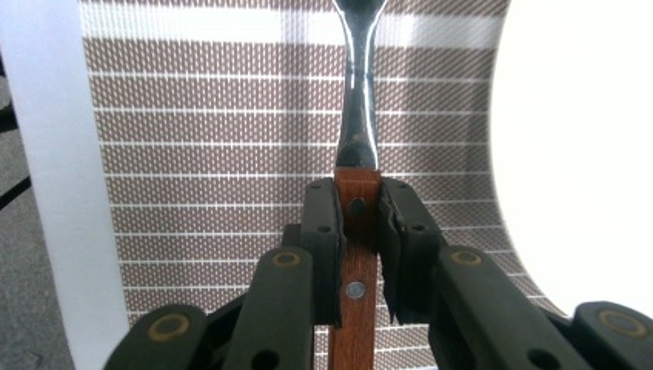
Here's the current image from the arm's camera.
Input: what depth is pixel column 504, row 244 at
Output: 16 cm
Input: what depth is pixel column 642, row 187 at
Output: 15 cm
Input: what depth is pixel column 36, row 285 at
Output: 77 cm
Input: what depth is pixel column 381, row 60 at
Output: 13 cm
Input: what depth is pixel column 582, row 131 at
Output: 14 cm
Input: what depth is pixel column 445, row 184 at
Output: 15 cm
